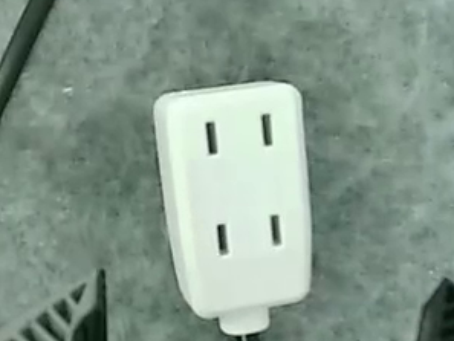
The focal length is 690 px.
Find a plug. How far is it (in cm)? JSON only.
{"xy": [230, 139], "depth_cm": 14.4}
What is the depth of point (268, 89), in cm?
14.5
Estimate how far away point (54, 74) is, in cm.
16.1
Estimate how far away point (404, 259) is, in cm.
17.6
